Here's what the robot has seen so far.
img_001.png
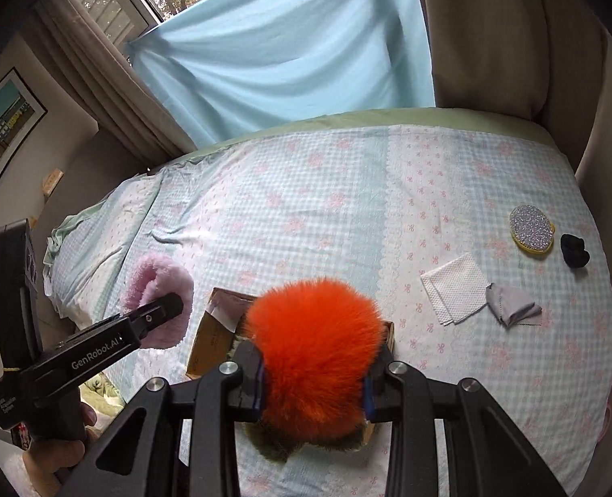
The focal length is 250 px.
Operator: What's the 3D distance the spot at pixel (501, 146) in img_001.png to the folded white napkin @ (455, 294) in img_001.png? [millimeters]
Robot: It's about 401 mm.
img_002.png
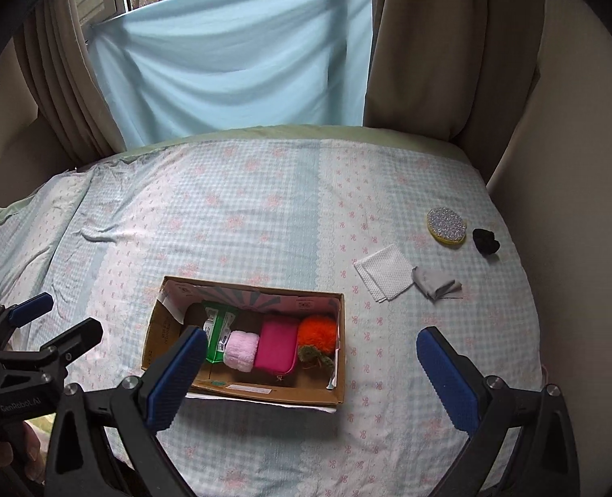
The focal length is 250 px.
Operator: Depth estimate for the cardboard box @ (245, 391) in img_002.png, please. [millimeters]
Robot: Depth: 286 mm.
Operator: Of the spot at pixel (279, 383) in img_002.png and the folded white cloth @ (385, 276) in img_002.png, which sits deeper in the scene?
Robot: It's the folded white cloth @ (385, 276) in img_002.png.
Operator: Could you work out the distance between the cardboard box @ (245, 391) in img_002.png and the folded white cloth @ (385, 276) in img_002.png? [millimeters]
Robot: The distance is about 321 mm.
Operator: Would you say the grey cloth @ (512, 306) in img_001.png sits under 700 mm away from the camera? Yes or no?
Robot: Yes
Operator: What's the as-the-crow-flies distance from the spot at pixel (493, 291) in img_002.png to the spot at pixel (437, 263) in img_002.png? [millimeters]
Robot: About 154 mm.
